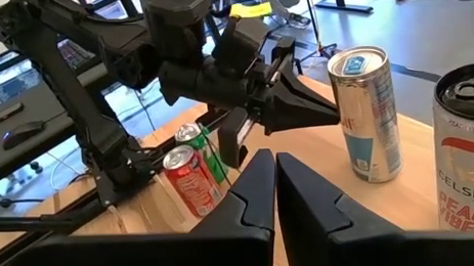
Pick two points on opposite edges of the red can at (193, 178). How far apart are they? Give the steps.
Actual size ≈ 6.0 cm
Endpoints: (177, 190), (207, 169)
Apparent size = √((207 − 177)² + (190 − 169)²) = 37 px
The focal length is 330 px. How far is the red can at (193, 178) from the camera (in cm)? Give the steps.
Distance = focal length × actual size / apparent size = 330 × 6.0 / 37 = 53.5 cm
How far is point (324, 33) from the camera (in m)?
3.032
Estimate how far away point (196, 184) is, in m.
0.545
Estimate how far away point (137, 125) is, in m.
2.715
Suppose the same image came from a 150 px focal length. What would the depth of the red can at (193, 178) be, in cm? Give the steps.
Distance = focal length × actual size / apparent size = 150 × 6.0 / 37 = 24.3 cm
